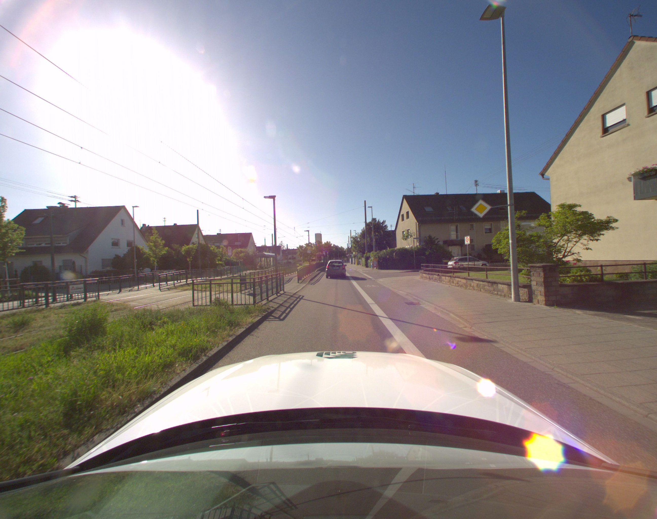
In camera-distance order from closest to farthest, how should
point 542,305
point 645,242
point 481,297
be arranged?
point 542,305 → point 481,297 → point 645,242

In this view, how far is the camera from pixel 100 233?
96.7 ft

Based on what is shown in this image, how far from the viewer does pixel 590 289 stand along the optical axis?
6643 mm

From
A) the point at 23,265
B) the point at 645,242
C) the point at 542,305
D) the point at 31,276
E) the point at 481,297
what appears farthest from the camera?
the point at 23,265

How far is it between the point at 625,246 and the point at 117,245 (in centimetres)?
4701

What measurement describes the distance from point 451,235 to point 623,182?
20693 millimetres

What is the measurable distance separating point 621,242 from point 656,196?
272 centimetres

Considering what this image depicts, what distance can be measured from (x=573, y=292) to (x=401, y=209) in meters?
33.2

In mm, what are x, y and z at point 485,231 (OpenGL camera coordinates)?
(20298, 3483, -32868)

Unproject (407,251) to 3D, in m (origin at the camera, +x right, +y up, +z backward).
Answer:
(9.29, 0.84, -30.45)

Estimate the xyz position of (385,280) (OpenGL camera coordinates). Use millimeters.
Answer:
(3620, -1535, -16914)

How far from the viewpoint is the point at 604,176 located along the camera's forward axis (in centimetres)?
1276

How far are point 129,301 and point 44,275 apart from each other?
2738 cm

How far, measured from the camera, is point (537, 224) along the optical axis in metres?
11.6

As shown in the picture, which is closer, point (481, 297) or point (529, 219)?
point (481, 297)

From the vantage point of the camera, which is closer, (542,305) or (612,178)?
(542,305)

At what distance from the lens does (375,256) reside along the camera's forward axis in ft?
109

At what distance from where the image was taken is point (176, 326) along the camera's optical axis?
495 centimetres

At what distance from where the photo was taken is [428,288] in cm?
1137

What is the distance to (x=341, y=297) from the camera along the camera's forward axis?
986cm

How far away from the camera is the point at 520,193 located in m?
37.3

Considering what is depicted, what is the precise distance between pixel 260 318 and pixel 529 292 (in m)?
7.58

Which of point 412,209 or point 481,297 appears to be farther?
point 412,209
